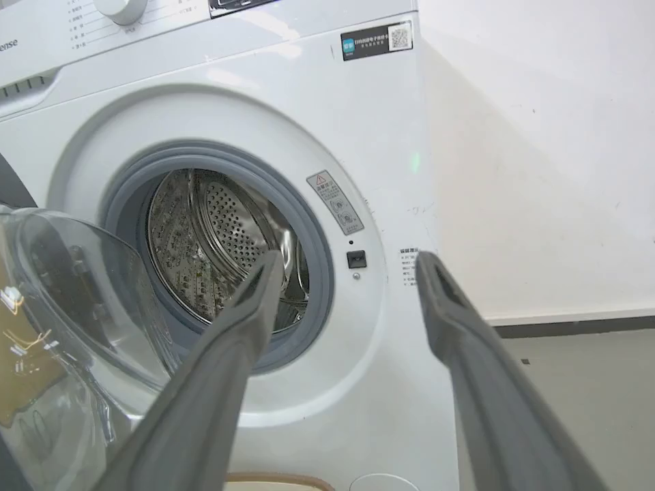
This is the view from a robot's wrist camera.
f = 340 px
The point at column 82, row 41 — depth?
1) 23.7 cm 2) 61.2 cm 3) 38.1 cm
3
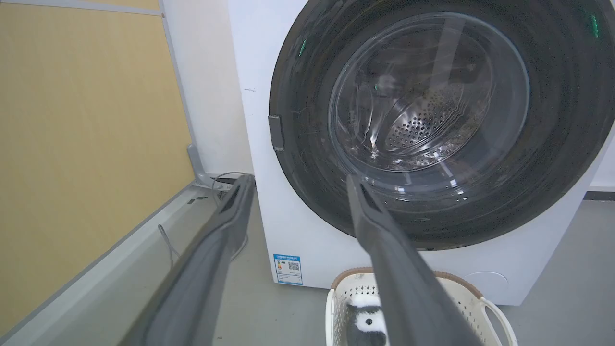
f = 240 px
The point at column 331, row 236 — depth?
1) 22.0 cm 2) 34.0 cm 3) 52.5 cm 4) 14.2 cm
3
